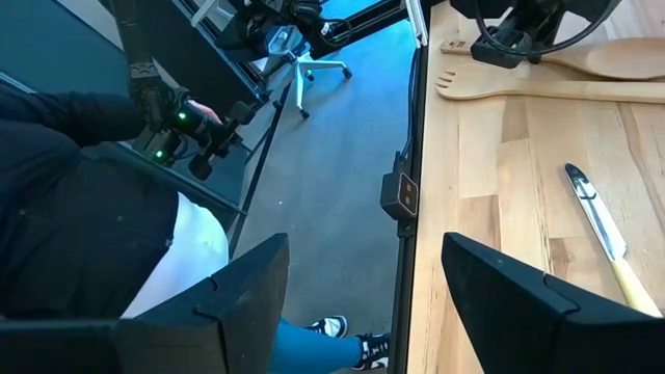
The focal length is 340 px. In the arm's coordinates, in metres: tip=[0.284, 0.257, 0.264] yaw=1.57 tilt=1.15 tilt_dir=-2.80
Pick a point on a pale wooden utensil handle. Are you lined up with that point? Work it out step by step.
Pale wooden utensil handle: at (638, 297)
Where the gripper would land if lowered straight down: (545, 372)
Error right in the picture ≈ 0.085 m
Error up in the picture ≈ 0.045 m
Picture right, in the arm's axes = (cos(yaw), sin(yaw)) = (cos(1.57), sin(1.57)) = (0.001, 1.000)
Picture up, in the arm's axes = (-sin(yaw), cos(yaw)) = (-1.000, 0.001)
Move = error right × picture right + error up × picture up = 0.085 × (0.001, 1.000) + 0.045 × (-1.000, 0.001) = (-0.045, 0.085) m
Goal = tip + move = (0.284, 0.257) + (-0.045, 0.085) = (0.239, 0.342) m
Distance to move = √((-0.045)² + 0.085²) = 0.096 m
Lined up (within 0.02 m)? 0.096 ≥ 0.02, so no
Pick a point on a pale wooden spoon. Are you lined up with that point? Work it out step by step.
Pale wooden spoon: at (627, 58)
Where the gripper would land if lowered straight down: (545, 372)
Error right in the picture ≈ 0.188 m
Error up in the picture ≈ 0.289 m
Picture right, in the arm's axes = (cos(yaw), sin(yaw)) = (cos(1.57), sin(1.57)) = (0.001, 1.000)
Picture up, in the arm's axes = (-sin(yaw), cos(yaw)) = (-1.000, 0.001)
Move = error right × picture right + error up × picture up = 0.188 × (0.001, 1.000) + 0.289 × (-1.000, 0.001) = (-0.289, 0.188) m
Goal = tip + move = (0.284, 0.257) + (-0.289, 0.188) = (-0.005, 0.445) m
Distance to move = √((-0.289)² + 0.188²) = 0.345 m
Lined up (within 0.02 m)? 0.345 ≥ 0.02, so no
